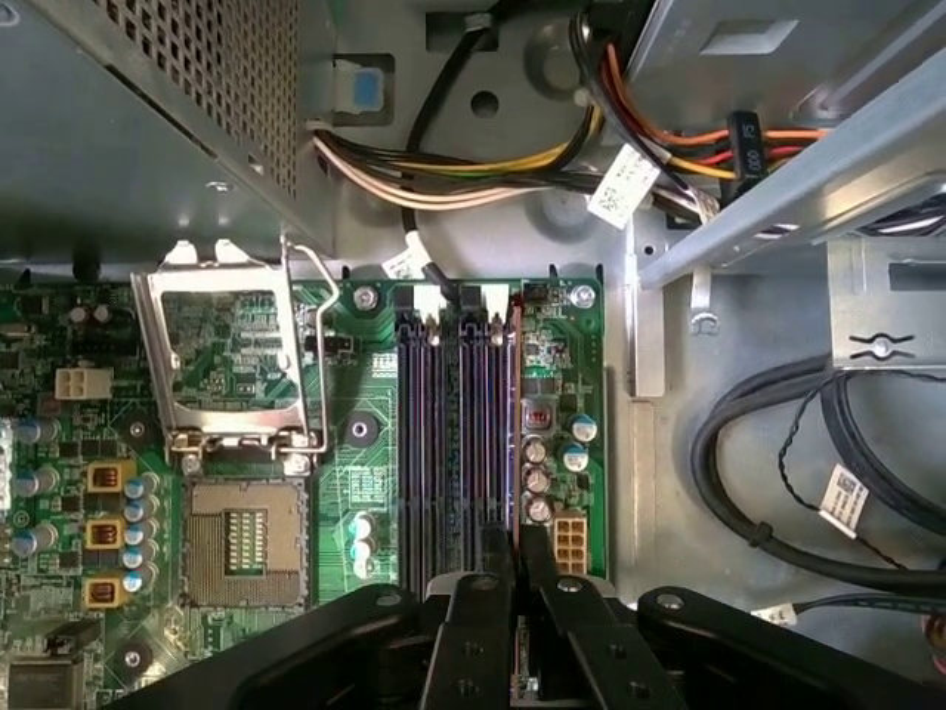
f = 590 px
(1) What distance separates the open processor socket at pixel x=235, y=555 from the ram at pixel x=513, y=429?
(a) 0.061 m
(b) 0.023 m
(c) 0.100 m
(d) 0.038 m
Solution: c
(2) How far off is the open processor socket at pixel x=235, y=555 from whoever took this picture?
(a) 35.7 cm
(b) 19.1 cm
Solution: b
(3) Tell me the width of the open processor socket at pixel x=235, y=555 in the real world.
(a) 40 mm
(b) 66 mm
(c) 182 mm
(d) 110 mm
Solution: a
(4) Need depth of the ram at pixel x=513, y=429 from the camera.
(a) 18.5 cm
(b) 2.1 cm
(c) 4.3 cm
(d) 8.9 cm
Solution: a
